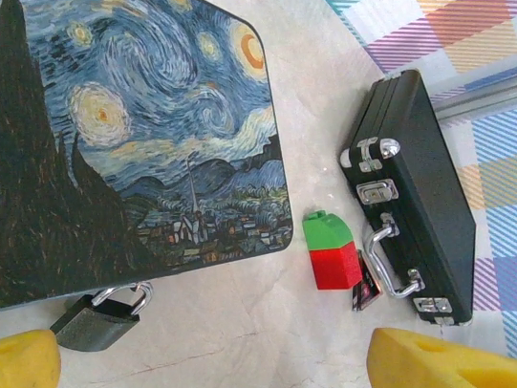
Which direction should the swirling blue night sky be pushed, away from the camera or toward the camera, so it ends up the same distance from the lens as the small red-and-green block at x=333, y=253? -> away from the camera
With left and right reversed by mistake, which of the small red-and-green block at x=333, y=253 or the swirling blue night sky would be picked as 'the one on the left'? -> the small red-and-green block
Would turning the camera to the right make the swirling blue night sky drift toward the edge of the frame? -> yes
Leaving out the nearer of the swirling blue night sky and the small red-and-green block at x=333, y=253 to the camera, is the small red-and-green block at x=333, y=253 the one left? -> yes
